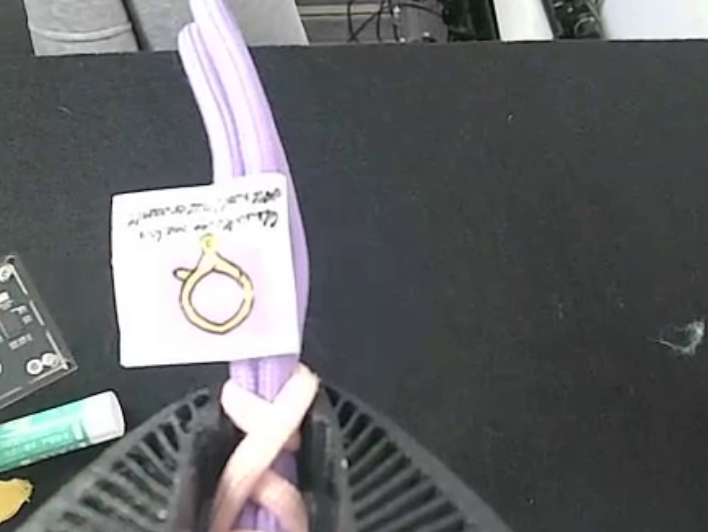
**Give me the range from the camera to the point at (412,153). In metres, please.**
0.383 metres

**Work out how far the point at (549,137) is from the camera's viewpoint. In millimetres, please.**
388 millimetres

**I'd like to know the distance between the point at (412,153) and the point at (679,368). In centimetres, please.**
16.0 centimetres

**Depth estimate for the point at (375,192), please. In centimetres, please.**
37.4 centimetres

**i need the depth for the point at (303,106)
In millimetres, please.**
394 millimetres

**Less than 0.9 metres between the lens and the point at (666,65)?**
Yes

